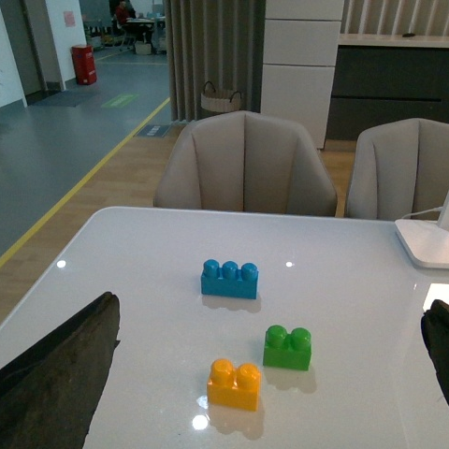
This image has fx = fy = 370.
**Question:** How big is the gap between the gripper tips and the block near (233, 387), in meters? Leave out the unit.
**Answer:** 0.384

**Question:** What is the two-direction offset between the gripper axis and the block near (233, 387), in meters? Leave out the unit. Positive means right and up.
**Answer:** (-0.011, -0.318)

